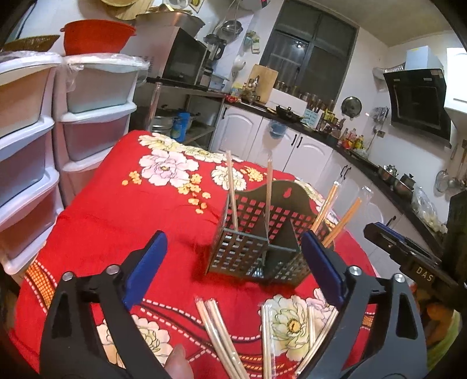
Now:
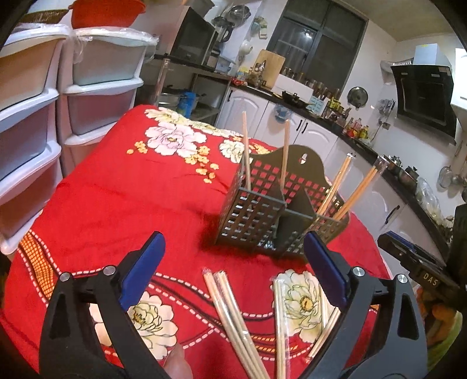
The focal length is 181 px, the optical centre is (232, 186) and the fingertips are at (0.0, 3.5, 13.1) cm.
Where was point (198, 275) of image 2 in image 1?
[191, 304]
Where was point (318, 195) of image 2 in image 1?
[305, 224]
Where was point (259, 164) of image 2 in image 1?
[245, 200]
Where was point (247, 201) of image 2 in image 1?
[233, 239]
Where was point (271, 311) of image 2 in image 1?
[258, 334]
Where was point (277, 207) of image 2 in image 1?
[261, 243]
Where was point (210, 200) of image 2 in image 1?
[202, 231]
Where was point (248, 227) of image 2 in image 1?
[235, 260]
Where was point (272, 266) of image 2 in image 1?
[261, 292]
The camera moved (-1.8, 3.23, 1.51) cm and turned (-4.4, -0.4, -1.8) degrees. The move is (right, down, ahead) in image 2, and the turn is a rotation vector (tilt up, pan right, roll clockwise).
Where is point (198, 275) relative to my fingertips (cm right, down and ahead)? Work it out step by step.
Match in image 1: (191, 304)
Lens distortion: too large to triangulate
Depth by eye ≈ 20.2 cm
Right of the camera ≈ -4.3 cm
Down from the camera ≈ 11.2 cm
Offset = (right, down, depth) - fingertips = (-4.3, 11.2, 20.2) - (0.0, 3.5, 13.1) = (-4.3, 7.7, 7.1) cm
If I closed now, would that point be between the fingertips? no
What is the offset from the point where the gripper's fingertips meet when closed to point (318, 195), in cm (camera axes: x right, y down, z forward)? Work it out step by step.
Match in image 1: (305, 224)
Lens distortion: too large to triangulate
Depth by eye ≈ 28.0 cm
Right of the camera ≈ 14.4 cm
Down from the camera ≈ 1.6 cm
Offset = (right, down, depth) - fingertips = (14.4, 1.6, 28.0) - (0.0, 3.5, 13.1) = (14.4, -1.9, 14.9) cm
If I closed now, would that point be between the fingertips? no
